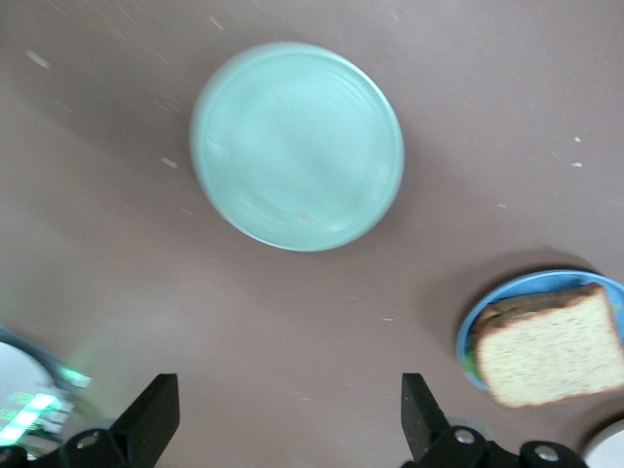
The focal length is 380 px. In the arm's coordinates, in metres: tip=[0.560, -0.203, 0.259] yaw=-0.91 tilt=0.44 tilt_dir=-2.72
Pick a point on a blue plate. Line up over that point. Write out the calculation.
Blue plate: at (297, 140)
Where the gripper would land: (331, 174)
Gap right in the image ≈ -0.033 m
Gap up in the image ≈ 0.034 m
Image right, in the arm's axes = (cos(yaw), sin(yaw)) = (cos(-0.91), sin(-0.91)) = (0.614, -0.790)
Image up, in the arm's axes = (-sin(yaw), cos(yaw)) = (0.790, 0.614)
Move = gap right * image right + gap up * image up = -0.033 * (0.614, -0.790) + 0.034 * (0.790, 0.614) = (0.007, 0.047) m
Goal = tip + move = (0.560, -0.203) + (0.007, 0.047) = (0.567, -0.156) m
Length of the move = sqrt(0.007^2 + 0.047^2) = 0.048 m
Lined up to begin with (within 0.02 m)? 0.048 >= 0.02, so no
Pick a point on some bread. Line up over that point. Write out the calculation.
Bread: at (549, 346)
Where the gripper would land: (331, 174)
Gap right in the image ≈ 0.252 m
Gap up in the image ≈ -0.189 m
Image right, in the arm's axes = (cos(yaw), sin(yaw)) = (cos(-0.91), sin(-0.91)) = (0.614, -0.790)
Image up, in the arm's axes = (-sin(yaw), cos(yaw)) = (0.790, 0.614)
Move = gap right * image right + gap up * image up = 0.252 * (0.614, -0.790) + (-0.189) * (0.790, 0.614) = (0.005, -0.315) m
Goal = tip + move = (0.560, -0.203) + (0.005, -0.315) = (0.565, -0.518) m
Length of the move = sqrt(0.005^2 + (-0.315)^2) = 0.315 m
Lined up to begin with (within 0.02 m)? 0.315 >= 0.02, so no
